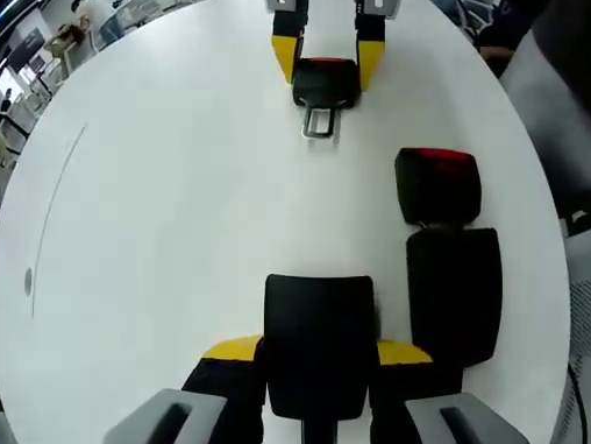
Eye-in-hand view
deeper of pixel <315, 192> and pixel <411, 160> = pixel <315, 192>
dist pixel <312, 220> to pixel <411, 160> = 7.1 centimeters
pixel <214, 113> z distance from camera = 19.8 centimeters
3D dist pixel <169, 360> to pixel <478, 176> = 23.3 centimeters
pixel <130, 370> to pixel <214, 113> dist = 22.3 centimeters
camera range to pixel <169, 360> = 13.1 centimeters
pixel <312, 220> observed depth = 15.2 centimeters
